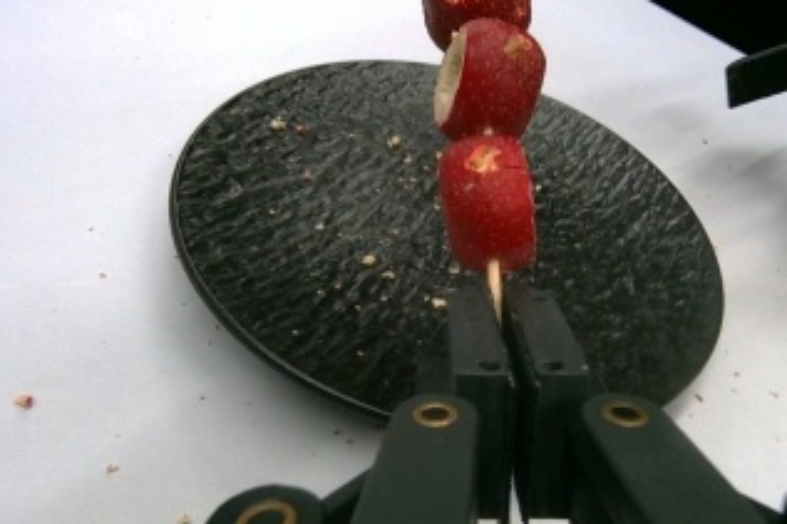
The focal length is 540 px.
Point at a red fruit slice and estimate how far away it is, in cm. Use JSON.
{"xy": [492, 68], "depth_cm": 11.1}
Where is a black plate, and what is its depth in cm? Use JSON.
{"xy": [301, 197], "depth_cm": 20.4}
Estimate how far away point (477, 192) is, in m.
0.103
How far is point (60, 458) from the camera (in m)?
0.137
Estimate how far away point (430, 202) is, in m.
0.223
